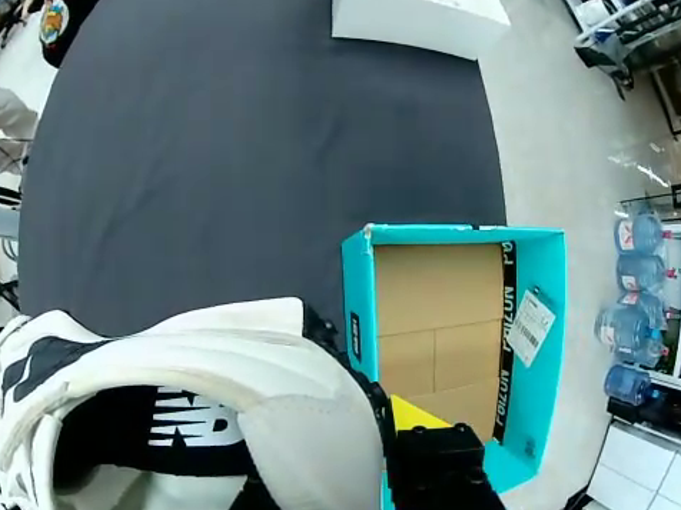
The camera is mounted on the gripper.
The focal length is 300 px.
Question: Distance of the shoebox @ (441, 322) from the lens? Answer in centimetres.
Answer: approximately 45.2 cm

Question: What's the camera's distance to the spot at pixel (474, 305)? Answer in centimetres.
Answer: approximately 46.2 cm

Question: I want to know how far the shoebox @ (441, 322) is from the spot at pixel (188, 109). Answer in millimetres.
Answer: approximately 549 mm

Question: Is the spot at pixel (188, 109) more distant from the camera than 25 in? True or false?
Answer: false

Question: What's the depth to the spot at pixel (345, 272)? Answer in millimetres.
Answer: approximately 419 mm

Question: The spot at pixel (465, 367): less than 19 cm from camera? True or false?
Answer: false

